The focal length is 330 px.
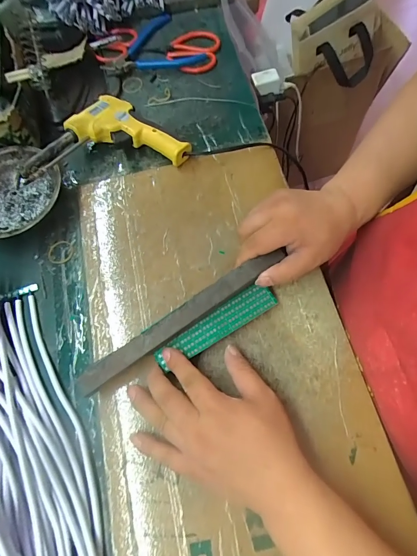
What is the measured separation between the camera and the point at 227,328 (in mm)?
334

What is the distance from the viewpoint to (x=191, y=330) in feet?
1.093

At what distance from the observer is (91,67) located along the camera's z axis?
486 mm

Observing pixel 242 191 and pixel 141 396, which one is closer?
pixel 141 396

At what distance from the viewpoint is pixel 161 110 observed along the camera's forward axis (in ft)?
1.512

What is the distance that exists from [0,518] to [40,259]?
25.9 centimetres

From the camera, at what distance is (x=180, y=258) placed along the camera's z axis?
0.378 metres

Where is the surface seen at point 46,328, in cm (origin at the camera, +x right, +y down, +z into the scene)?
(-18.2, 5.6, 36.7)

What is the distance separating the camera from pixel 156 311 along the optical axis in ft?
1.185

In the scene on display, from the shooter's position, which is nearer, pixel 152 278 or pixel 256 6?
pixel 152 278

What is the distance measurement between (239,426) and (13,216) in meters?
0.352

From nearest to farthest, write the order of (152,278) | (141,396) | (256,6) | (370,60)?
(141,396) < (152,278) < (370,60) < (256,6)

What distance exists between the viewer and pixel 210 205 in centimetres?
39.8

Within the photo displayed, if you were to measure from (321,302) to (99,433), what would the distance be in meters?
0.262

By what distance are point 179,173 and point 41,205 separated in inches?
6.91

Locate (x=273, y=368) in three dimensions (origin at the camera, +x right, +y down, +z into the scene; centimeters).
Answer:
(6.5, 9.1, 32.9)

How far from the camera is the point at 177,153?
407 mm

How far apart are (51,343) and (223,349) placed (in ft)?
0.618

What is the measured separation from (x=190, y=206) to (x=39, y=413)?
0.277 metres

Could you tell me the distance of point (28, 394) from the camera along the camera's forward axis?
1.100 ft

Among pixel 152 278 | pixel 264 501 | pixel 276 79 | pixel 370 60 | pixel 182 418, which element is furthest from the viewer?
pixel 370 60

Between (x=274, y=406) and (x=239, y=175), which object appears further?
(x=239, y=175)

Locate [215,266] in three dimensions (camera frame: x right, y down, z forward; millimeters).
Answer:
(8, -14, 373)
